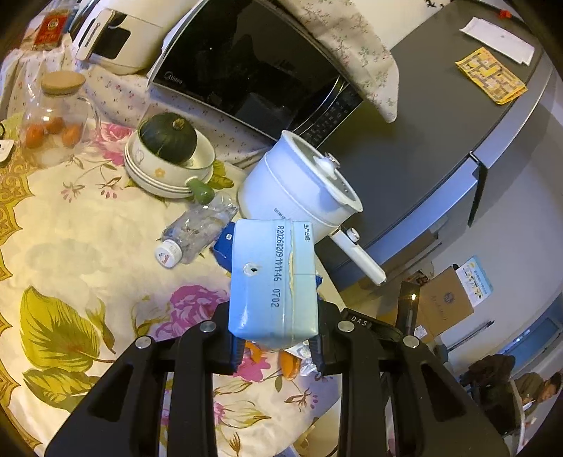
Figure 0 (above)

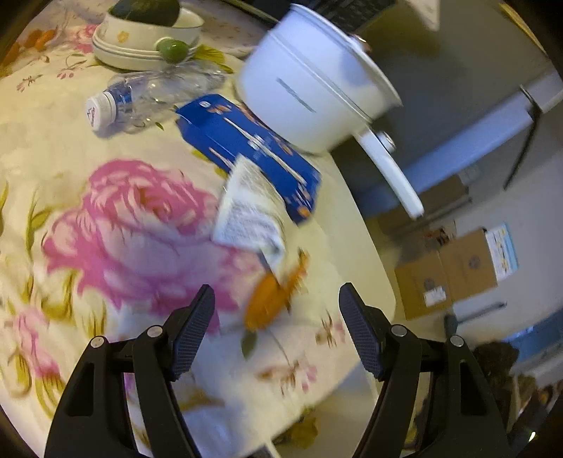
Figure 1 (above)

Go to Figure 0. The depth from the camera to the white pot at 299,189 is 36.5 cm.
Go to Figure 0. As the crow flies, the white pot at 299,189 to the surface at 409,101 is 56.4 cm.
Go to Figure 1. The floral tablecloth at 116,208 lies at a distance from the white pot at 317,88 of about 24.9 cm.
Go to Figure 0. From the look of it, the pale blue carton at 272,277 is 8.4 cm from the camera.
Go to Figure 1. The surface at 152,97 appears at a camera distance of 18.1 cm.
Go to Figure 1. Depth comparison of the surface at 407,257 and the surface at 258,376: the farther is the surface at 407,257.
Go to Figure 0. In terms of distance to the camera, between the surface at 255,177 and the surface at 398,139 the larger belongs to the surface at 398,139.
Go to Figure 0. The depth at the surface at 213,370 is 6.7 cm.
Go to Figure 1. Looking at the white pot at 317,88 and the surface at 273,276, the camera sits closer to the surface at 273,276.
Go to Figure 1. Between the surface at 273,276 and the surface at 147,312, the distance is 10.3 cm.
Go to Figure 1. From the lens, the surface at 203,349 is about 12.9 cm away.
